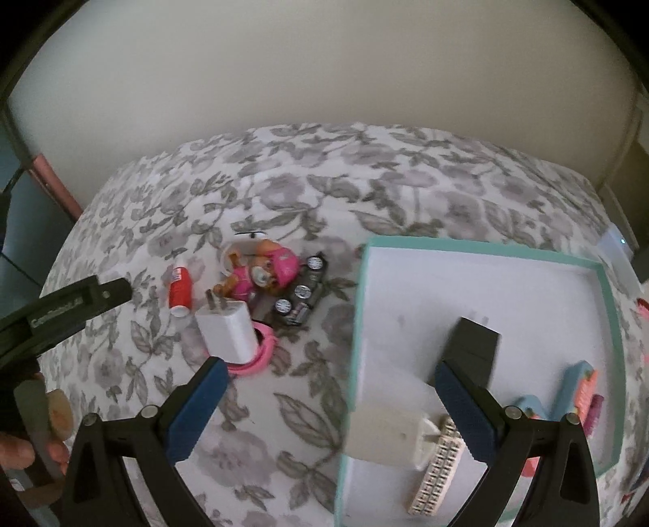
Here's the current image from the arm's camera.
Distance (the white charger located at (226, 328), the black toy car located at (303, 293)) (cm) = 6.3
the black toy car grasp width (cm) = 2.5
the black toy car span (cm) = 6.0
